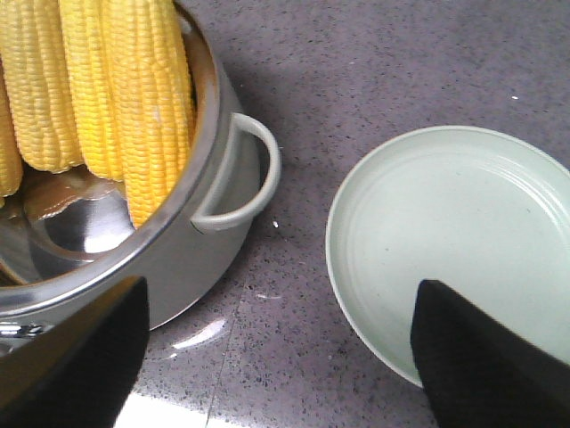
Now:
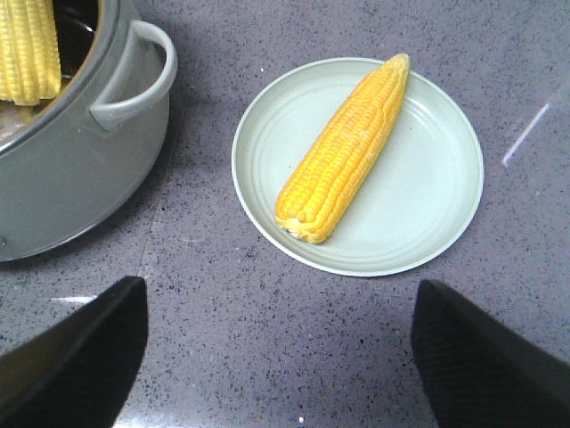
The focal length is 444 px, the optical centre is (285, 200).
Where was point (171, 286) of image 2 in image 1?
[258, 379]
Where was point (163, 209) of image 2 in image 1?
[250, 287]
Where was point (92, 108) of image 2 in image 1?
[192, 219]
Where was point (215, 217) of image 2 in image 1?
[304, 301]
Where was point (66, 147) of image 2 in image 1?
[164, 259]
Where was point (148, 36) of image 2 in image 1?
[249, 129]
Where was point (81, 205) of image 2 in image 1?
[173, 301]
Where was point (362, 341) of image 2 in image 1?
out of view
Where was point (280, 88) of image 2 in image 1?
[377, 158]
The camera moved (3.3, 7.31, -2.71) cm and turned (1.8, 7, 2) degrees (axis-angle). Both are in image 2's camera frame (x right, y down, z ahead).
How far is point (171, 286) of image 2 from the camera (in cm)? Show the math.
Same point in image 1: (258, 379)
Lens distortion: small
Corrected for the turn = (258, 379) rotated by (-1.8, -7, -2) degrees = (209, 400)
Parallax in y = 400 - 286 = 114 px
Pixels from centre = 400 - 200 = 200 px
Depth = (focal length * move down - pixels from centre * move ahead) / parallax = (444 * 7.31 - 200 * (-2.71)) / 114 = (3245.64 - (-542)) / 114 = 3787.64 / 114 = 33.2 cm
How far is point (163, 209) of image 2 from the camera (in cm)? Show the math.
Same point in image 1: (250, 287)
Lens distortion: small
Corrected for the turn = (250, 287) rotated by (-1.8, -7, -2) degrees = (198, 305)
Parallax in y = 305 - 209 = 96 px
Pixels from centre = 305 - 200 = 105 px
Depth = (focal length * move down - pixels from centre * move ahead) / parallax = (444 * 7.31 - 105 * (-2.71)) / 96 = (3245.64 - (-284.55)) / 96 = 3530.19 / 96 = 36.8 cm
